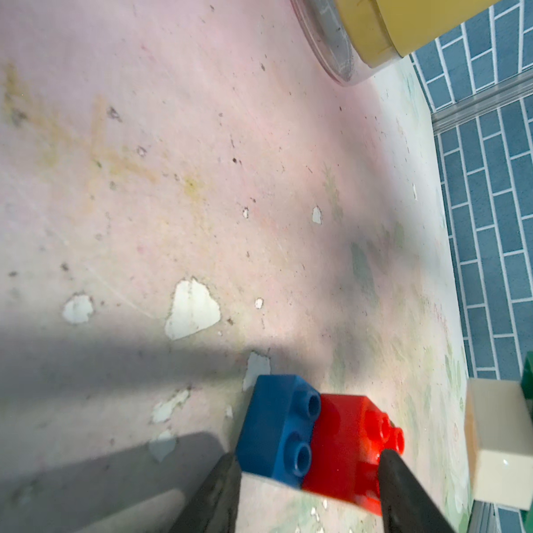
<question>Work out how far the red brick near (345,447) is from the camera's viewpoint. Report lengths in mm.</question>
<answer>97 mm</answer>
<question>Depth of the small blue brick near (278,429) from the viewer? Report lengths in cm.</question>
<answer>9.5 cm</answer>
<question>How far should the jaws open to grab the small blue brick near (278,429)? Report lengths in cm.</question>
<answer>2.4 cm</answer>
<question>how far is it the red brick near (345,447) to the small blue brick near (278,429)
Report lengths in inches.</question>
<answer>0.9 in</answer>
